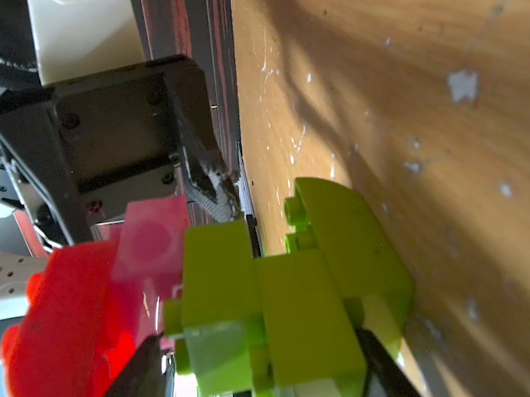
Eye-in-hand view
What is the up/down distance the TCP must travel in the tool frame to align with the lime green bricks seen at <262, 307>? Up: 0.021 meters.
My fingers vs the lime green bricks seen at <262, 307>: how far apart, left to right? Right: 0.003 meters.
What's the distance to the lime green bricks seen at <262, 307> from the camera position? About 0.082 meters.
